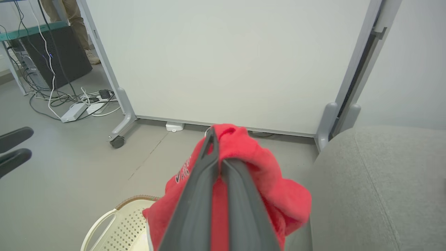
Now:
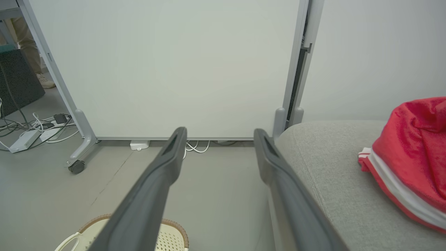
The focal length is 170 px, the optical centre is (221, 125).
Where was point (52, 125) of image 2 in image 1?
[97, 100]
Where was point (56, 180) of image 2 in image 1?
[99, 152]
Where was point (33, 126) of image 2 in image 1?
[81, 99]
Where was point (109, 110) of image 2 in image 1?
[148, 90]
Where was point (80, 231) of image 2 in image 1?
[117, 208]
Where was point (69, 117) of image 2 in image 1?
[112, 93]
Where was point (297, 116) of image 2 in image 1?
[351, 114]
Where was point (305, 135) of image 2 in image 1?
[372, 143]
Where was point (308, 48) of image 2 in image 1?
[380, 33]
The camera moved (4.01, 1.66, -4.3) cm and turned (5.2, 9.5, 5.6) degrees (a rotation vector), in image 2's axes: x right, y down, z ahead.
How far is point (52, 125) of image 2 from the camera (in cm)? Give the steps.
Same point in image 1: (97, 100)
Lens distortion: too large to triangulate
Depth by eye ≈ 108.9 cm
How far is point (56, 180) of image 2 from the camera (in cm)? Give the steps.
Same point in image 1: (99, 152)
Lens distortion: too large to triangulate
Depth by eye ≈ 73.4 cm
